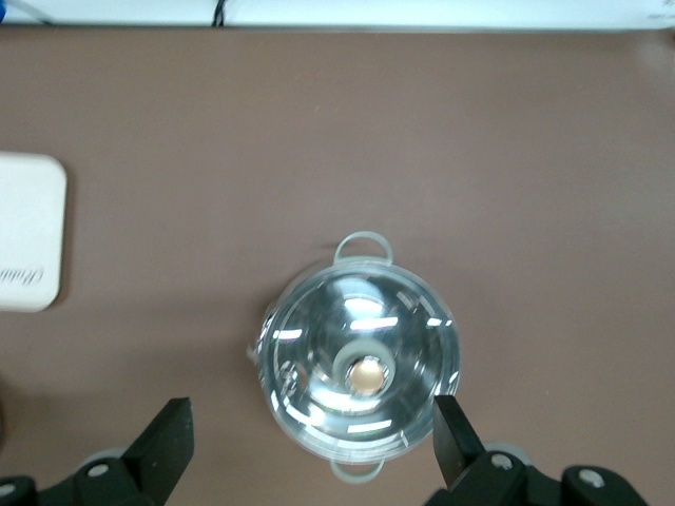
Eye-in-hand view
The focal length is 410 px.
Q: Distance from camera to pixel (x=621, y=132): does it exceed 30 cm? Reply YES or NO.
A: YES.
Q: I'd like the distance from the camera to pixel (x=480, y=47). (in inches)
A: Roughly 24.6 in.
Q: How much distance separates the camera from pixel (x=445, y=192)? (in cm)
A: Roughly 62.5 cm.
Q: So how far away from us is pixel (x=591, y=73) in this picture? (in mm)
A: Roughly 636 mm.
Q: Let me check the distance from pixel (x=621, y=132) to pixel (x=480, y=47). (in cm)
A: Roughly 26.2 cm.
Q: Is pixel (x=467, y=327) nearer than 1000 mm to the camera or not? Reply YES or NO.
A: YES.
